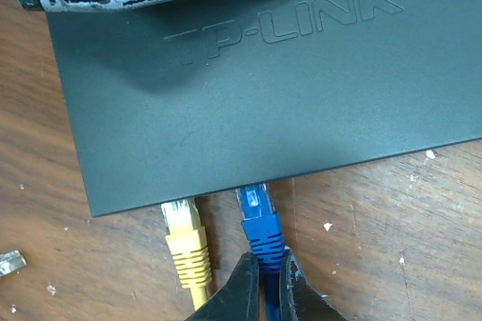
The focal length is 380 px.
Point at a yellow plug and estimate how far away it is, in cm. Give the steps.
Location: (186, 239)
Opposite edges: (173, 258), (207, 250)
Apparent size = √((207 - 173)² + (258 - 250)²) = 35 px
Physical size ≈ 1.3 cm
Distance = focal length × physical size / apparent size = 380 × 1.3 / 35 = 14.1 cm
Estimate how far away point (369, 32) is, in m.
0.118
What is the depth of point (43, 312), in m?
0.167
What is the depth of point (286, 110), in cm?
12.2
